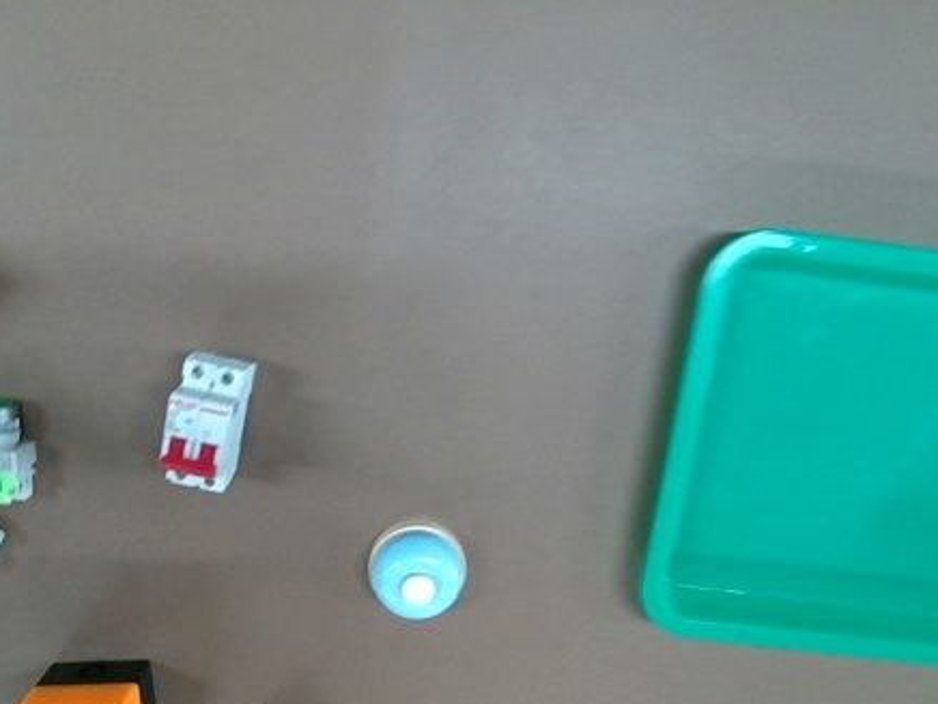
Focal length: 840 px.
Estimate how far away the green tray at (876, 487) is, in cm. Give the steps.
Real size: about 26.5 cm
Edge pixels: (864, 655), (912, 248)
Size in pixels = sqrt((912 - 864)^2 + (655 - 248)^2) = 410 px
Distance from the camera = focal length * real size / size in pixels = 840 * 26.5 / 410 = 54.3 cm
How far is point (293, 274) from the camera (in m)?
0.52
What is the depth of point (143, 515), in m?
0.56
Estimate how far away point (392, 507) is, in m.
0.56
